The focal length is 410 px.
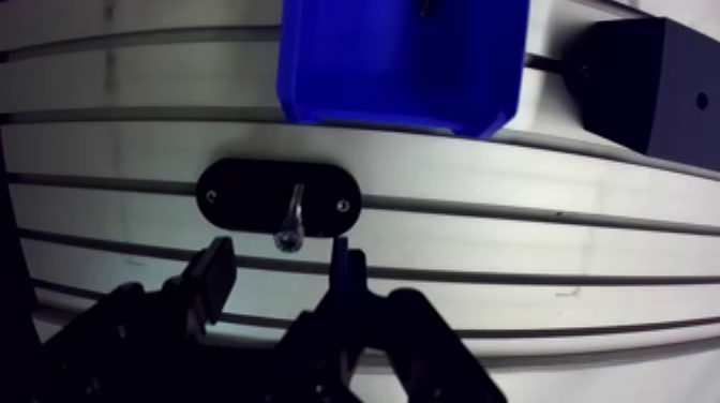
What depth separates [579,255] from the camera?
0.271 m

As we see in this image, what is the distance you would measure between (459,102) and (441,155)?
4.2cm

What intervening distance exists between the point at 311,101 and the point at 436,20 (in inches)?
3.46

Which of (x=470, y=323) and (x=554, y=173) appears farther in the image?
(x=470, y=323)

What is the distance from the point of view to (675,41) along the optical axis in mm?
149

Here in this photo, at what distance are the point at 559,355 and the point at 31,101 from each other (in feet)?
1.555

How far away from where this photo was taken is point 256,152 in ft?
0.809

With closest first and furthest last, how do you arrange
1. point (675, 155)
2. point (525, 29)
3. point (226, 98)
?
1. point (525, 29)
2. point (675, 155)
3. point (226, 98)

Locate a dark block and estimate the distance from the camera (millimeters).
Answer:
(655, 79), 161 millimeters

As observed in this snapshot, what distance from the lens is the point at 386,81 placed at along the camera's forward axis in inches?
8.82

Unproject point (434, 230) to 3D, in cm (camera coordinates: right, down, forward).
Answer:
(5.1, 1.2, 26.4)

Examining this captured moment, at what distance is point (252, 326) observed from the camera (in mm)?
294

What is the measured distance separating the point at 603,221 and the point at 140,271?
351mm

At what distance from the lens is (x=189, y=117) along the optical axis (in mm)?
243

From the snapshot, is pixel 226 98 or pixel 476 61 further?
pixel 226 98

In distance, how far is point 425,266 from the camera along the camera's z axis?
10.76 inches

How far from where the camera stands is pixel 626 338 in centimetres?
30.3

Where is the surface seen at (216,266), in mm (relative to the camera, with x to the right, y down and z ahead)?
(-53, 21, 150)
